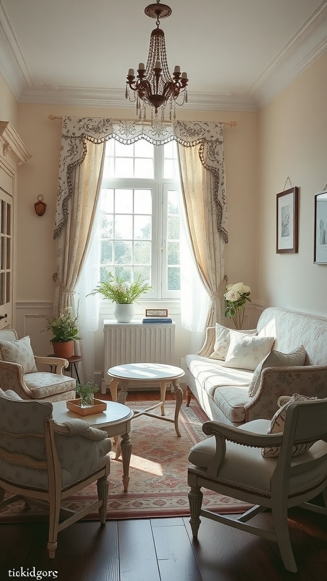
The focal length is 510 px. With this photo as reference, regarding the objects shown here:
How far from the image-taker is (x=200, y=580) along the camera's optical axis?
7.64 feet

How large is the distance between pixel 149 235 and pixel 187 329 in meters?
1.20

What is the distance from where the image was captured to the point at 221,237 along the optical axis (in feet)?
19.4

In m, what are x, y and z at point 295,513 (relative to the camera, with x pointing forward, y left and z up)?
(2.96, -0.76, -1.29)

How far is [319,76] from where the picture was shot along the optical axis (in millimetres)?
4262

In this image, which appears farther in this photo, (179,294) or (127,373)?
(179,294)

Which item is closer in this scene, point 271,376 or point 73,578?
point 73,578

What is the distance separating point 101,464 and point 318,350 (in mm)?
1743

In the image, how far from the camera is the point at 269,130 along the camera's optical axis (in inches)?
219

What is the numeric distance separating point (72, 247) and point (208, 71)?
7.56ft

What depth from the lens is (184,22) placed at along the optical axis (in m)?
4.07

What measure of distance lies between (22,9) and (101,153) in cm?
199

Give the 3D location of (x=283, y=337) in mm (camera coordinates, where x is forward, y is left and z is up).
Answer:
(4422, -1031, -404)

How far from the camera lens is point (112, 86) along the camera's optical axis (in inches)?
216

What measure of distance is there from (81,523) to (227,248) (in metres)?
3.85

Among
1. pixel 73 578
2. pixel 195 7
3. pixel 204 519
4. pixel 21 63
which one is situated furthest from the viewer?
pixel 21 63

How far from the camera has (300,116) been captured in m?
4.67

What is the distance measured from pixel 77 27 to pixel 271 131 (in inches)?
91.6

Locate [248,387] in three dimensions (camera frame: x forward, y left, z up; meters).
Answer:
(3.78, -0.63, -0.72)

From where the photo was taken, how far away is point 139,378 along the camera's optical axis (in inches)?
159

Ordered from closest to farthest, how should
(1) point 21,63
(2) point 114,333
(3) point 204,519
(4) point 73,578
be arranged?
(4) point 73,578, (3) point 204,519, (1) point 21,63, (2) point 114,333

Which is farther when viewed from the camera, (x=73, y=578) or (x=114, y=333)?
(x=114, y=333)

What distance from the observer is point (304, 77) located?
180 inches
